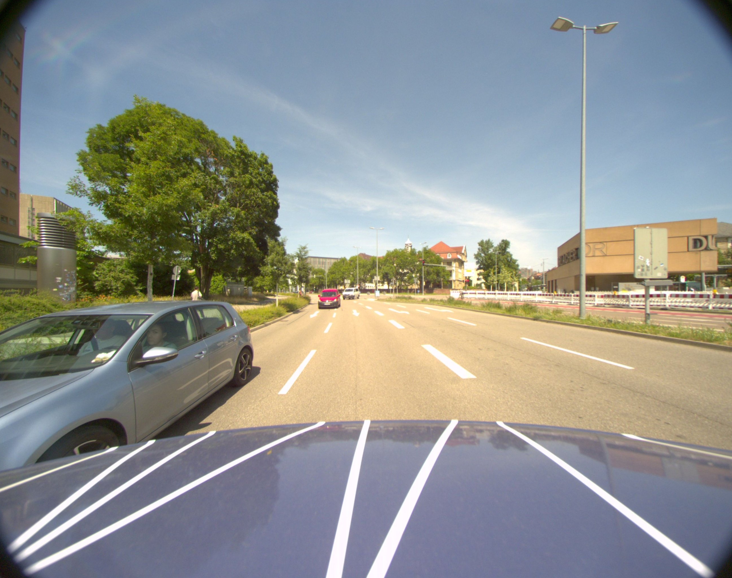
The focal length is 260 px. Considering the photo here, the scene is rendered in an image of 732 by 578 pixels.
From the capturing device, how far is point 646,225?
24.6m

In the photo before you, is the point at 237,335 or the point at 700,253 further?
the point at 700,253

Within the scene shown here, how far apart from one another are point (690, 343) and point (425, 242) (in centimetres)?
5570

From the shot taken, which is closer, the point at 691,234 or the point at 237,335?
the point at 237,335

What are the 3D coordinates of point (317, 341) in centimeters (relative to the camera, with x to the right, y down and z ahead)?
(-166, 179, 871)

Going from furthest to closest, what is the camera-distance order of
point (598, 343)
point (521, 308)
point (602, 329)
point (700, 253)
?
point (700, 253), point (521, 308), point (602, 329), point (598, 343)

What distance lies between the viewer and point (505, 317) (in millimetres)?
13477

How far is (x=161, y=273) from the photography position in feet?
101

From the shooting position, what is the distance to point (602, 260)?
26.0 metres

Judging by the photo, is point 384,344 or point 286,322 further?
point 286,322

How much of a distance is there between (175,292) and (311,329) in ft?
107

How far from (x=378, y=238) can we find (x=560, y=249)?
27.3 metres

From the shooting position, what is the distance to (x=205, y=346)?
3577 millimetres

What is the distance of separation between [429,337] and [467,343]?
1506 mm

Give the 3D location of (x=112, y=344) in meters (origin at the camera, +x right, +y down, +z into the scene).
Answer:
(-3.21, 0.70, 3.28)

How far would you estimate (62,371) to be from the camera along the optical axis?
3045 millimetres

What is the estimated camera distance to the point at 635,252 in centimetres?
815

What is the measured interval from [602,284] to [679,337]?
2841 centimetres

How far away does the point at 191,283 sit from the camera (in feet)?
110

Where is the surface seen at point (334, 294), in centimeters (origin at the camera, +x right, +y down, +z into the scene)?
(-299, 56, 2478)

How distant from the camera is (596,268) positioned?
26.2 m

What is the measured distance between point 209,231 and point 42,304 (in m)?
17.7

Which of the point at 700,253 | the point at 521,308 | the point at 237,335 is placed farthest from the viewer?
the point at 700,253
